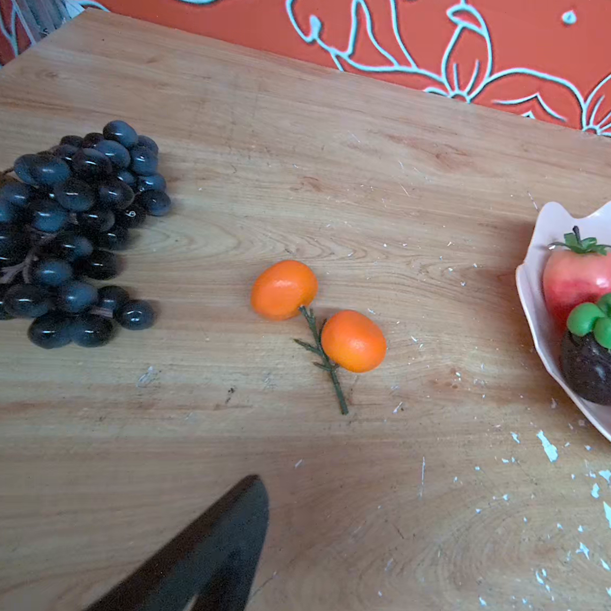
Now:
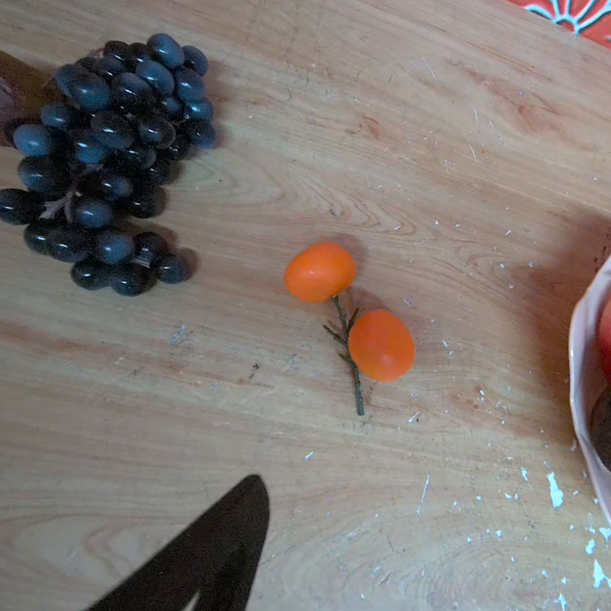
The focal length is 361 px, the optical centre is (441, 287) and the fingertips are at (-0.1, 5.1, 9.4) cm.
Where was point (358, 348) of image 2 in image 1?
[332, 341]
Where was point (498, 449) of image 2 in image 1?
[485, 419]
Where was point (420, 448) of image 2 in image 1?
[410, 433]
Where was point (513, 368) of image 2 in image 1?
[482, 348]
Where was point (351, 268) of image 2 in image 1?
[314, 280]
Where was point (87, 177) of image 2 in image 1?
[45, 245]
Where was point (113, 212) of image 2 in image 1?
[73, 271]
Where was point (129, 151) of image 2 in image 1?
[89, 215]
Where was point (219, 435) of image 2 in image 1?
[199, 462]
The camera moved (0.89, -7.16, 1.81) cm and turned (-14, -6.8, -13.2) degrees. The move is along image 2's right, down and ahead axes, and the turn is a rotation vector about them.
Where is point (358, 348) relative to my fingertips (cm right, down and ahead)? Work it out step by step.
Same point in image 1: (332, 341)
Lens distortion: small
Corrected for the turn = (332, 341) rotated by (14, 6.8, 13.2) degrees = (378, 232)
Parallax in y = 232 - 348 = -116 px
Pixels from centre = 232 - 287 = -55 px
Depth = (focal length * move down - pixels from centre * move ahead) / parallax = (361 * (-7.16) - (-55) * 1.81) / (-116) = (-2584.76 - (-99.55)) / (-116) = -2485.21 / (-116) = 21.4 cm
Right of the camera: about -5.0 cm
Down from the camera: about 3.4 cm
Offset = (right, down, depth) - fingertips = (-5.0, 3.4, 21.4) - (-0.1, 5.1, 9.4) = (-4.9, -1.7, 12.0) cm
If I closed now, would that point be between the fingertips? no
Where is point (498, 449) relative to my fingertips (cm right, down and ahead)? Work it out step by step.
Same point in image 1: (485, 419)
Lens distortion: small
Corrected for the turn = (485, 419) rotated by (14, 6.8, 13.2) degrees = (505, 338)
Parallax in y = 338 - 449 = -111 px
Pixels from centre = 338 - 287 = 51 px
Depth = (focal length * move down - pixels from centre * move ahead) / parallax = (361 * (-7.16) - 51 * 1.81) / (-111) = (-2584.76 - 92.31) / (-111) = -2677.07 / (-111) = 24.1 cm
Right of the camera: about 3.8 cm
Down from the camera: about 10.1 cm
Offset = (right, down, depth) - fingertips = (3.8, 10.1, 24.1) - (-0.1, 5.1, 9.4) = (3.9, 5.0, 14.7) cm
If I closed now, would that point be between the fingertips? no
